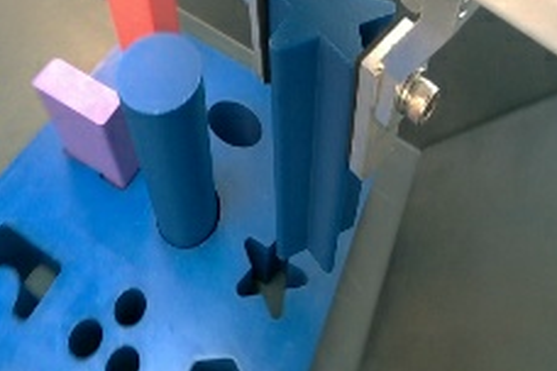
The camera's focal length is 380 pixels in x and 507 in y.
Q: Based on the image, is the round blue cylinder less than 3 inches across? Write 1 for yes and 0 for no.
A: 1
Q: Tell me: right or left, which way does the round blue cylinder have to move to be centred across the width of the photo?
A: right
